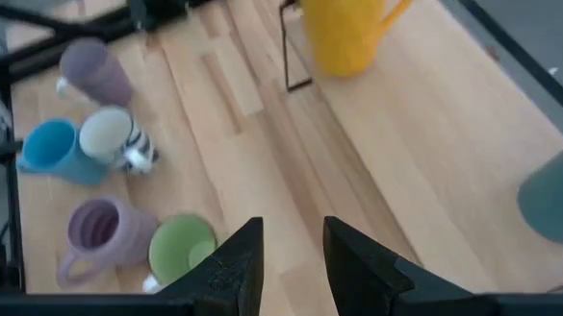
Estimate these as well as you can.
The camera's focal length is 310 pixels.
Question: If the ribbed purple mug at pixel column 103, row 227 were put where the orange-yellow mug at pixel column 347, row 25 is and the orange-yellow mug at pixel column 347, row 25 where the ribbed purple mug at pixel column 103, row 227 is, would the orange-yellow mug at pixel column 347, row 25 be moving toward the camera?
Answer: no

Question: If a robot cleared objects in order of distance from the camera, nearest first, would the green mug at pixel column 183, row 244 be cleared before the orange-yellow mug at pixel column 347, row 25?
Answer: no

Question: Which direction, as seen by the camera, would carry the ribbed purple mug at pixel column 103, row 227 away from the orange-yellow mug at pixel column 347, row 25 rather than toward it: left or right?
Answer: left

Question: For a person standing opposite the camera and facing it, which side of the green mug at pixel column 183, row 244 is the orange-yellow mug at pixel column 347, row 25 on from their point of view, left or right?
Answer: left

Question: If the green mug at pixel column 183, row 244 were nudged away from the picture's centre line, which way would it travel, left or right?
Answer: left

